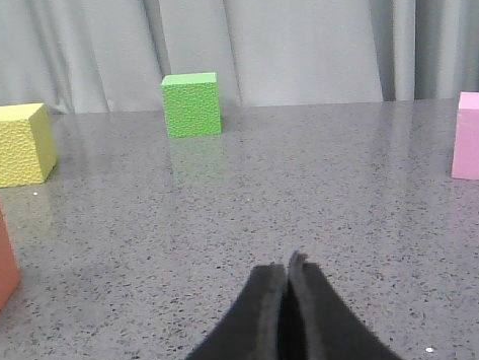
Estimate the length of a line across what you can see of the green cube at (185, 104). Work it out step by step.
Actual span ≈ 5.9 cm
Opposite edges: (164, 107), (217, 102)
Span in pixels = √((217 - 164)² + (107 - 102)²) = 53 px
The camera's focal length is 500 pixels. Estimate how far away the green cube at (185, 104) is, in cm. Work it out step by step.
Distance = focal length · actual span / span in pixels = 500 · 5.9 / 53 = 55.7 cm
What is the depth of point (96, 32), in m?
0.657
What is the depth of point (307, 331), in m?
0.082
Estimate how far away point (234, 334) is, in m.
0.081
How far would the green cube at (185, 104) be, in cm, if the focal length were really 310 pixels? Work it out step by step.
Distance = focal length · actual span / span in pixels = 310 · 5.9 / 53 = 34.5 cm
